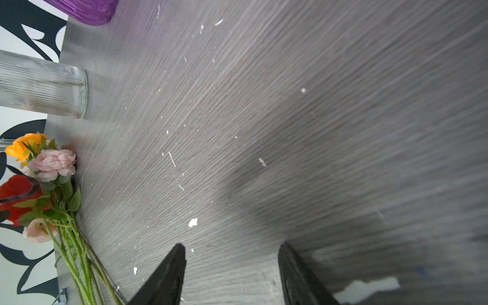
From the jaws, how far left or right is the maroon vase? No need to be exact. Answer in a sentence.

The side offset from the fingertips to the maroon vase works out to 0.17 m to the left.

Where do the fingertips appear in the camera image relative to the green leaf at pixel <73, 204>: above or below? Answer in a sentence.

In the camera image, the fingertips are below the green leaf at pixel <73, 204>.

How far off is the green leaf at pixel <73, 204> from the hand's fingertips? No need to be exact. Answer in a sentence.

Measured at the fingertips, my distance to the green leaf at pixel <73, 204> is 0.42 m.

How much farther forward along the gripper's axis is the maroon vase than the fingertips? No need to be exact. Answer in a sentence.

The axial distance from the jaws to the maroon vase is 0.20 m.

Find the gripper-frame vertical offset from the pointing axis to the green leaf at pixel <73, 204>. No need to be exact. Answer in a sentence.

The up/down offset of the green leaf at pixel <73, 204> from the tool axis, in gripper coordinates, is 0.16 m down.

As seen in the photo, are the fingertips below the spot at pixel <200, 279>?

No.

